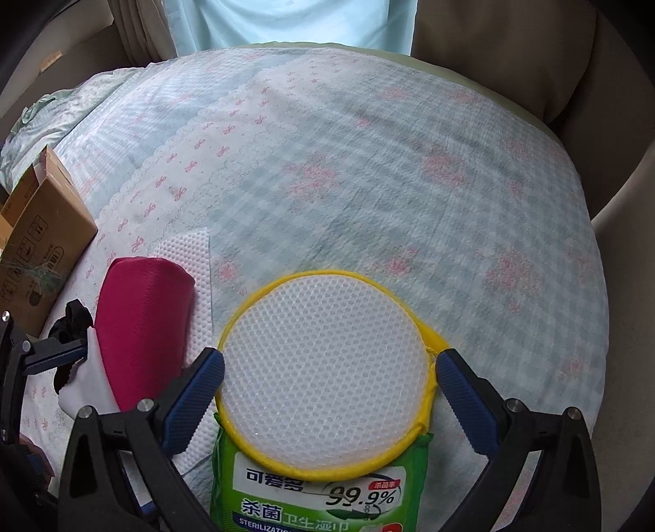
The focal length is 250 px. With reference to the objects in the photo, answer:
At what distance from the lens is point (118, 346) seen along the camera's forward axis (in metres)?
0.096

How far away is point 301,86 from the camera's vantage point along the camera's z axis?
264 millimetres

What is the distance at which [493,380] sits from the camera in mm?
117

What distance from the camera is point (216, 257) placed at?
161 mm

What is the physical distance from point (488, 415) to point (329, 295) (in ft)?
0.301

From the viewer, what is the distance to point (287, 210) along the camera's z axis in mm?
174

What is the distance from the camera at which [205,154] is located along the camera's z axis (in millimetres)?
215

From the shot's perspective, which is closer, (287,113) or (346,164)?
(346,164)

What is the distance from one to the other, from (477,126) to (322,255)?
10.27 inches

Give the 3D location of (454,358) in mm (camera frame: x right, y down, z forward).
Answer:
(54, 33, 93)

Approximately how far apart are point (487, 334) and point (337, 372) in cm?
9.8

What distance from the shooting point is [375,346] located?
11.1 cm

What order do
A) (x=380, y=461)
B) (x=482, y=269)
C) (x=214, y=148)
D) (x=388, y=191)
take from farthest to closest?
(x=214, y=148), (x=388, y=191), (x=482, y=269), (x=380, y=461)

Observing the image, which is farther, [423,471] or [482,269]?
[482,269]

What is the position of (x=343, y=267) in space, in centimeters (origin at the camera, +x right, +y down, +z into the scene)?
(1.0, -0.8, 15.2)

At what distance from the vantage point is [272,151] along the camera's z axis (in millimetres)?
205

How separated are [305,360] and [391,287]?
0.068 meters

